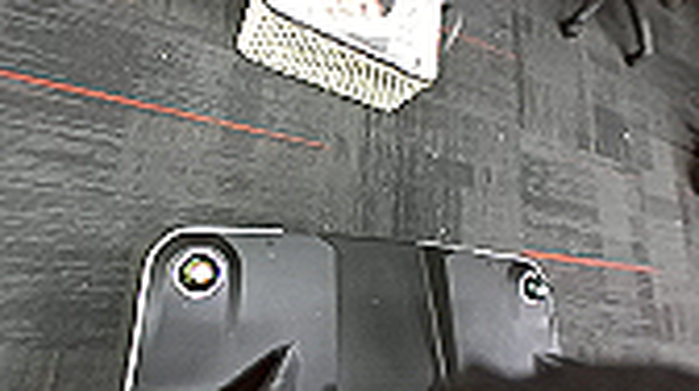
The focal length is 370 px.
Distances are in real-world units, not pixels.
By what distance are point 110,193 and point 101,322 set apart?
0.699 feet

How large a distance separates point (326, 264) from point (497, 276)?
0.32 m

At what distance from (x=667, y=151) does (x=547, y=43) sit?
0.75 meters

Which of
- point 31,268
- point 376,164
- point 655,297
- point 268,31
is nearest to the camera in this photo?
point 31,268

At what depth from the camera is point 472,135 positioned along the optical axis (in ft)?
3.44

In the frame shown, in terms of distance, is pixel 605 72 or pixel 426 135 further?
pixel 605 72

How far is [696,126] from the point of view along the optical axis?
1681mm

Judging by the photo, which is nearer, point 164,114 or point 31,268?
point 31,268

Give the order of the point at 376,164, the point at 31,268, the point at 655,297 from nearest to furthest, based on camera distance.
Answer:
1. the point at 31,268
2. the point at 376,164
3. the point at 655,297

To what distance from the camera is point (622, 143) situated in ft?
4.52

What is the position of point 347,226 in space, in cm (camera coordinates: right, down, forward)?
(0.6, 4.6, 83.1)

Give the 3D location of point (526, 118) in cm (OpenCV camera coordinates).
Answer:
(56.7, -27.3, 116.2)

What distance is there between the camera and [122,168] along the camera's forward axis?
0.65m

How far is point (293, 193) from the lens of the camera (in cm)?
78.7

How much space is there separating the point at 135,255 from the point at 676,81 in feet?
7.27

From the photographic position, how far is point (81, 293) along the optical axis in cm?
59.3

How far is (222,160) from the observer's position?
2.403 feet

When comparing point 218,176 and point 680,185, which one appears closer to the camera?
point 218,176

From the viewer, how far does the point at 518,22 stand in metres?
1.23

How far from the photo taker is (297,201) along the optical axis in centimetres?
78.8

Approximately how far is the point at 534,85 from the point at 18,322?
1.41 m

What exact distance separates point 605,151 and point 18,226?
1631mm

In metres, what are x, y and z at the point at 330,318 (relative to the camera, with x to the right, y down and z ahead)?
(-0.018, 0.144, 0.479)
